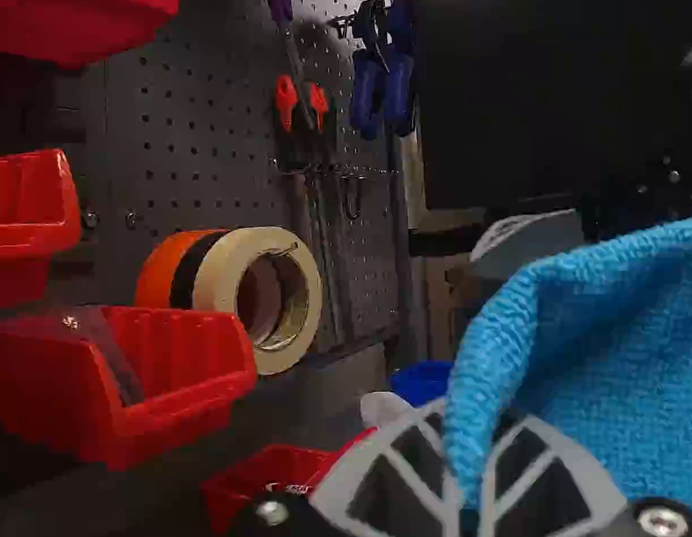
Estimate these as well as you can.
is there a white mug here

Nope.

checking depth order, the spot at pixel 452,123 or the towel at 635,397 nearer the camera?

The towel at 635,397.

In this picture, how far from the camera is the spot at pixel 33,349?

329 millimeters.

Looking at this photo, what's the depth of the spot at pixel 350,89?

770 millimeters.

